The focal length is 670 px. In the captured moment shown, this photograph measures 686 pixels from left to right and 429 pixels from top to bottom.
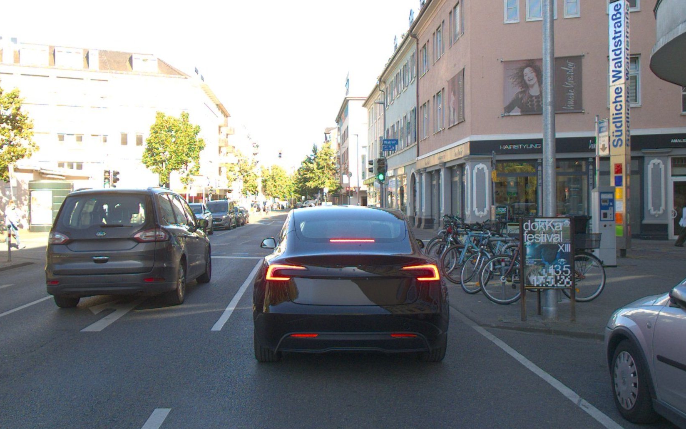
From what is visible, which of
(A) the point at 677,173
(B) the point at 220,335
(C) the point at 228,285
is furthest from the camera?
(A) the point at 677,173

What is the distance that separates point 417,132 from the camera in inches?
1593

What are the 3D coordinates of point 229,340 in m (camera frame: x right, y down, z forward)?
(-1.26, 1.33, 7.45)

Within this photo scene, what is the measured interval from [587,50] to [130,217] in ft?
69.3

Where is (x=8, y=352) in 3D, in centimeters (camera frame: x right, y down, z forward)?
(-348, 137, 693)

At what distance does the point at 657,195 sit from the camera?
25398 millimetres

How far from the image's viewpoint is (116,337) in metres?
7.63

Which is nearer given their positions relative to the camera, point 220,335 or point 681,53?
point 220,335

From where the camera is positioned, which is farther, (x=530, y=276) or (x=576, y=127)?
(x=576, y=127)

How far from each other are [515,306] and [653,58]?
4594mm

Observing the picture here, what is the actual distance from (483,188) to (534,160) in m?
2.25

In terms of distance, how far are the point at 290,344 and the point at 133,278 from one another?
12.9 feet

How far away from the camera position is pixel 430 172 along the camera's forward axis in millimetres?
37394

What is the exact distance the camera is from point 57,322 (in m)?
8.78

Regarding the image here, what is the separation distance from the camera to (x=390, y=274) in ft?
18.8

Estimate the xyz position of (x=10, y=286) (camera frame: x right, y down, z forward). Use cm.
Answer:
(-665, 137, 1332)

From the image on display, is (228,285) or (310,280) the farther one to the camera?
(228,285)

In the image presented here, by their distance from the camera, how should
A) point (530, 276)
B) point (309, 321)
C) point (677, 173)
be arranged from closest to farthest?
1. point (309, 321)
2. point (530, 276)
3. point (677, 173)

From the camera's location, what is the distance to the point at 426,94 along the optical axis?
1460 inches

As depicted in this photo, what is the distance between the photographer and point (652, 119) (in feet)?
83.6

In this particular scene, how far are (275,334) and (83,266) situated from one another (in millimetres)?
4240

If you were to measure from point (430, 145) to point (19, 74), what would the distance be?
5815 cm

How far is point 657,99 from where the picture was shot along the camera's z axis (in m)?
25.4
